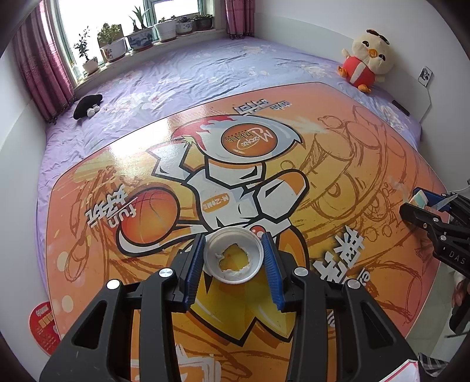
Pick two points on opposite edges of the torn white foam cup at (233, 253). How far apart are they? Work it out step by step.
True size ≈ 3.9 cm
Edge pixels: (233, 226), (233, 284)
Size in pixels = 284 − 226 = 58 px
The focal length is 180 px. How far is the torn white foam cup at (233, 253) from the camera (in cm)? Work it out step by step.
Distance from the camera = focal length × true size / size in pixels = 180 × 3.9 / 58 = 12.1 cm
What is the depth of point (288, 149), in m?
0.183
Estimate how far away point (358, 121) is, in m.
0.229
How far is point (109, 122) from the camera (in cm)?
68.5
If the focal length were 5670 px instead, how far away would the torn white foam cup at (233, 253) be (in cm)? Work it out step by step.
Distance from the camera = focal length × true size / size in pixels = 5670 × 3.9 / 58 = 381.3 cm
